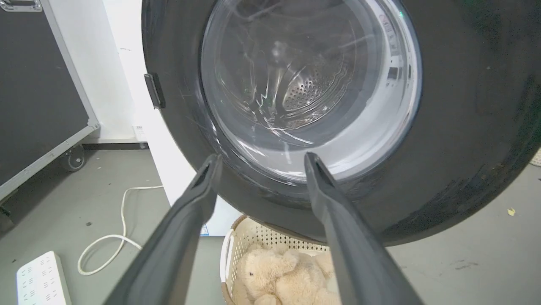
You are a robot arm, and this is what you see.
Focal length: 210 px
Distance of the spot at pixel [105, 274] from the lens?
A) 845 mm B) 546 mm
B) 546 mm
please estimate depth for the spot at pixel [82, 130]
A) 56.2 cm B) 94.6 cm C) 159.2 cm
B) 94.6 cm
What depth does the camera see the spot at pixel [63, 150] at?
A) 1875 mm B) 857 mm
B) 857 mm
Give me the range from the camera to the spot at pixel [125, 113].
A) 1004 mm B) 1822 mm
A) 1004 mm
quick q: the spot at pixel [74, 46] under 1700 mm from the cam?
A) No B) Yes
B) Yes
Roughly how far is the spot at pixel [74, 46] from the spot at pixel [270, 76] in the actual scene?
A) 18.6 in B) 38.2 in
B) 38.2 in
